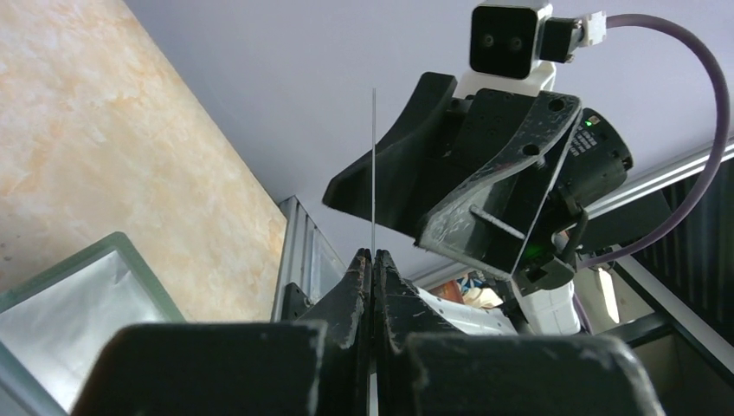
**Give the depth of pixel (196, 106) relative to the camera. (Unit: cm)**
about 48.1 centimetres

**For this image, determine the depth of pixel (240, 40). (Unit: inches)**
about 20.3 inches

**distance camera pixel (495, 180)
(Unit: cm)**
about 16.7 centimetres

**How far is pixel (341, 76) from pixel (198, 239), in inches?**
about 12.9 inches

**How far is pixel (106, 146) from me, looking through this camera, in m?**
about 0.299 metres

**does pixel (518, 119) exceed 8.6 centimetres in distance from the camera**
yes

